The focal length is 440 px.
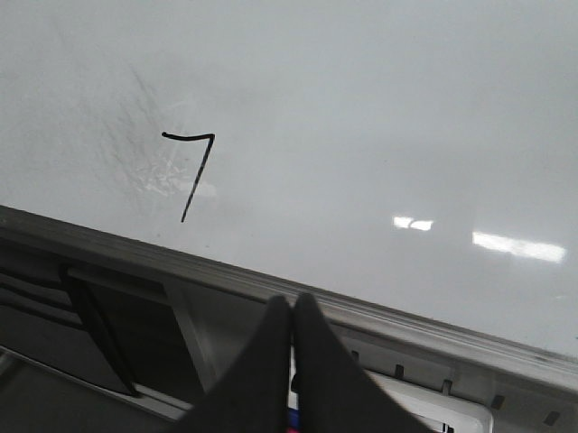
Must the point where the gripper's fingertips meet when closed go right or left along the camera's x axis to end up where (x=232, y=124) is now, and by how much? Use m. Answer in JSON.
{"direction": "left", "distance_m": 0.044}

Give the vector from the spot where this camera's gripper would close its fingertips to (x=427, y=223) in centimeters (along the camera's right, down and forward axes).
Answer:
(8.3, -2.2, 15.8)

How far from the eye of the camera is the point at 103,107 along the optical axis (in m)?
0.356

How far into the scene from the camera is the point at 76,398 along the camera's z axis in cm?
116.2

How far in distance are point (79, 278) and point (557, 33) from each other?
495 millimetres

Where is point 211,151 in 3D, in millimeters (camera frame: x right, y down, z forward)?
(-59, -41, 325)

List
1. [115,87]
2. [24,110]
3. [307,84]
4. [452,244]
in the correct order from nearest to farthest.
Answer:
[452,244]
[307,84]
[115,87]
[24,110]

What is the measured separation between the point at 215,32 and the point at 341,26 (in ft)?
0.308

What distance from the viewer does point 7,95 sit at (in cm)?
38.8

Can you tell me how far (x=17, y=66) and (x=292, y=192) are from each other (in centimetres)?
27.2

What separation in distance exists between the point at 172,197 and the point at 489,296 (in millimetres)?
228

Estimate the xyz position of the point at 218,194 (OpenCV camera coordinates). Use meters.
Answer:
(-0.055, -0.009, 0.323)

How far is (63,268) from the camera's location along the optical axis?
0.498 metres

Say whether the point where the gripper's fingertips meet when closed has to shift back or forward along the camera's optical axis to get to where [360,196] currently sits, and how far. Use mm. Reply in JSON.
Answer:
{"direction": "forward", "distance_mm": 171}

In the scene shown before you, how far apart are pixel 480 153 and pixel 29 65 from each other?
365mm

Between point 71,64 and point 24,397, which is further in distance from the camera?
point 24,397

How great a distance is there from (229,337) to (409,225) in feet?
0.866

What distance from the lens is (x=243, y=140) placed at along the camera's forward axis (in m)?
0.316

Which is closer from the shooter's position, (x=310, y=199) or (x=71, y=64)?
(x=310, y=199)

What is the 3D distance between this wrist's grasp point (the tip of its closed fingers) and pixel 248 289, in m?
0.200

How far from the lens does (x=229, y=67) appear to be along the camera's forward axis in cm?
31.8

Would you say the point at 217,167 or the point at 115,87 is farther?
the point at 115,87

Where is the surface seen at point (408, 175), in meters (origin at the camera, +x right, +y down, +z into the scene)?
(0.073, -0.020, 0.278)

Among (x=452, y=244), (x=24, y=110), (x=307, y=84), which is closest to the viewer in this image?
(x=452, y=244)

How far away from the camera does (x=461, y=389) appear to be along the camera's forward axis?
1.218 ft

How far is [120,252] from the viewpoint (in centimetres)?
34.8

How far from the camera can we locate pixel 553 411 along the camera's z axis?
0.343 m
